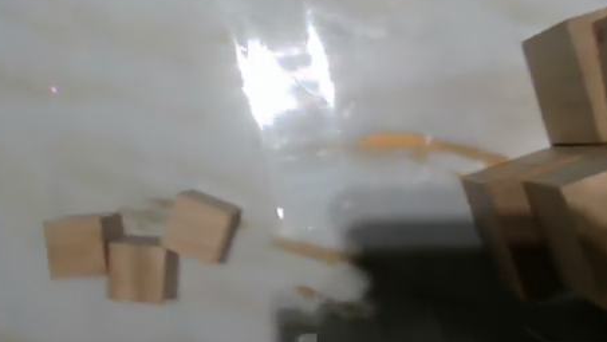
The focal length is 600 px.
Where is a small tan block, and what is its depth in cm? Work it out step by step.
Pixel: (78, 235)
Endpoints: (82, 217), (87, 275)
Size in the image = √((87 - 82)² + (275 - 217)²) = 58 px
True size ≈ 3.1 cm
Distance from the camera = focal length · true size / size in the image = 600 · 3.1 / 58 = 32.1 cm
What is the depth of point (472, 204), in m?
0.33
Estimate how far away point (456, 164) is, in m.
0.34
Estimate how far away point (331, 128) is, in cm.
33.5
